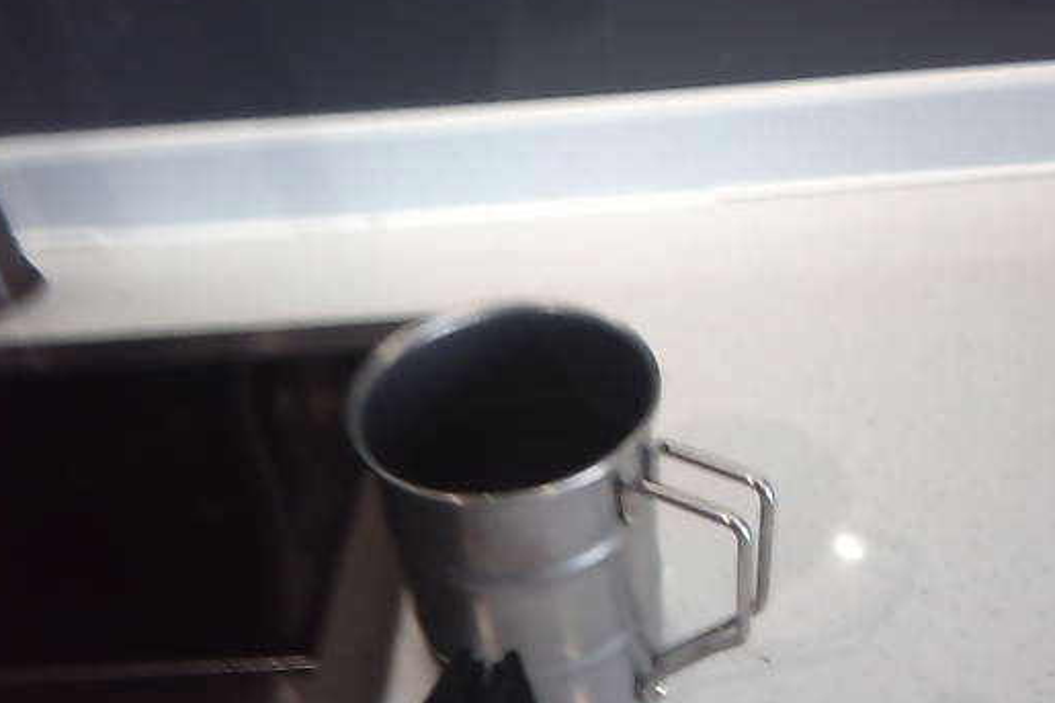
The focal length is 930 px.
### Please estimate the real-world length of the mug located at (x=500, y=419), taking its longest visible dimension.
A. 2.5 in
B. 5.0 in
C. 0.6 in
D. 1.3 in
B

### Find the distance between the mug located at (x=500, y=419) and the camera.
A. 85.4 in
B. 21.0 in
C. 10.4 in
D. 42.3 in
C

